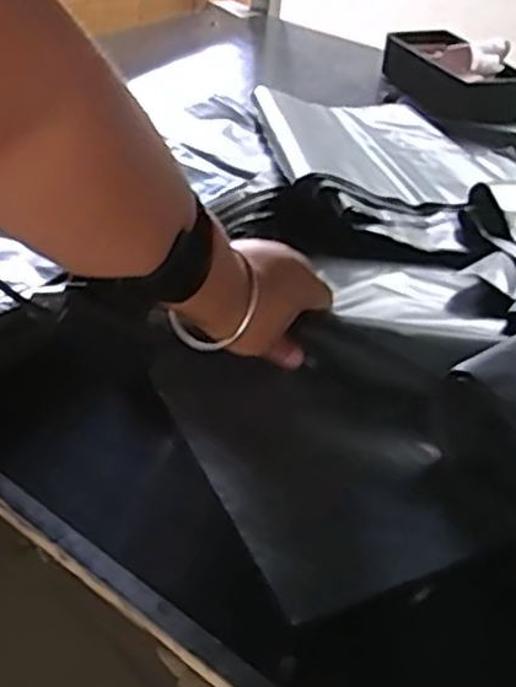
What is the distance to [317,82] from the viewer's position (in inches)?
46.39

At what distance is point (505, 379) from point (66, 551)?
279 millimetres

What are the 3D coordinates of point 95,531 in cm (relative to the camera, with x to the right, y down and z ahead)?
(-9.4, 10.8, 44.7)

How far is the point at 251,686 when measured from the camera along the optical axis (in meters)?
0.38

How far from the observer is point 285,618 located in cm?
41.4

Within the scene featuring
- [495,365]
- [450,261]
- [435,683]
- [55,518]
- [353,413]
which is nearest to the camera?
[435,683]

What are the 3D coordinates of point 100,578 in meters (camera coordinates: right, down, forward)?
(-0.087, 0.128, 0.424)

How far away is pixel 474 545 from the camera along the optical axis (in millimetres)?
458

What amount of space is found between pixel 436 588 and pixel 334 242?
0.36m

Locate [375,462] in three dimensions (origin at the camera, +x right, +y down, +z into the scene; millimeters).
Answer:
(77, 79, 515)

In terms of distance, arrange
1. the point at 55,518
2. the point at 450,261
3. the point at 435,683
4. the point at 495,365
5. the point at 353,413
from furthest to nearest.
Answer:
the point at 450,261 → the point at 353,413 → the point at 495,365 → the point at 55,518 → the point at 435,683

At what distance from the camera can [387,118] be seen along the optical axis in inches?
38.42

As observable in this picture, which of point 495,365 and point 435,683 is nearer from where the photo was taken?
point 435,683

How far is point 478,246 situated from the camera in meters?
0.72

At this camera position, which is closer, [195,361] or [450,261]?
[195,361]

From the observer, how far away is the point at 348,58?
1.25 m

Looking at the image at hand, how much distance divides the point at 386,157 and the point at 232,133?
0.567 ft

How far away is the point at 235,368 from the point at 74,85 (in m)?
0.32

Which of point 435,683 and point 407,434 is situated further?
point 407,434

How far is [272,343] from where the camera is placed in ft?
1.86

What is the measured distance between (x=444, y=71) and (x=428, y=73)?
0.03m

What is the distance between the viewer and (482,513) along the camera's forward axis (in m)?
0.47

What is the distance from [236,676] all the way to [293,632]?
4.0 cm
